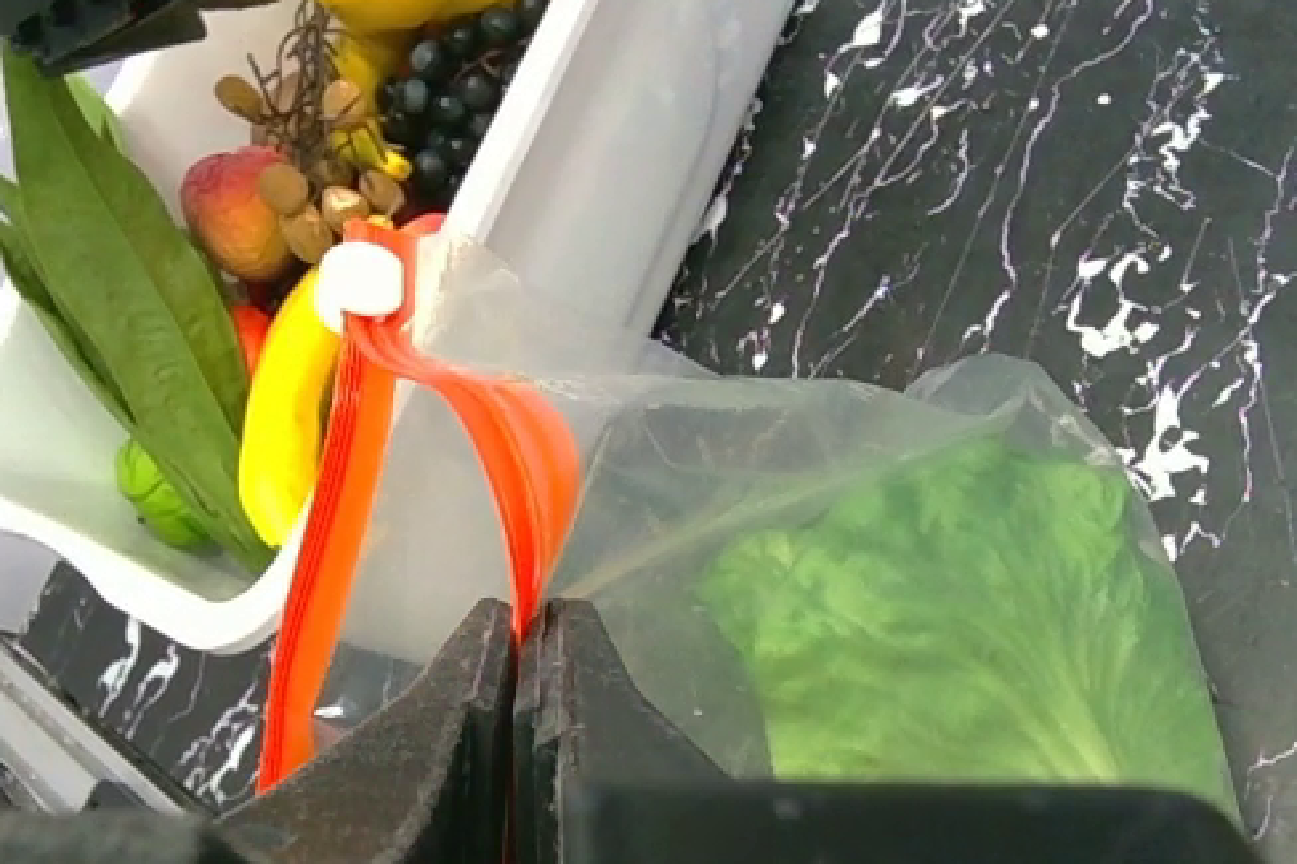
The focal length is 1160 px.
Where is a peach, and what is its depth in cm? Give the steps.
Position in the image: (229, 216)
Opposite edges: (227, 152), (240, 279)
Size in the image = √((240 − 227)² + (279 − 152)²) = 128 px
True size ≈ 6.1 cm
Depth = focal length × true size ÷ size in the image = 1160 × 6.1 ÷ 128 = 55.3 cm
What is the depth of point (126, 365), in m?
0.508
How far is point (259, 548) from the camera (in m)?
0.542
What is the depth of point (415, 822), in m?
0.078
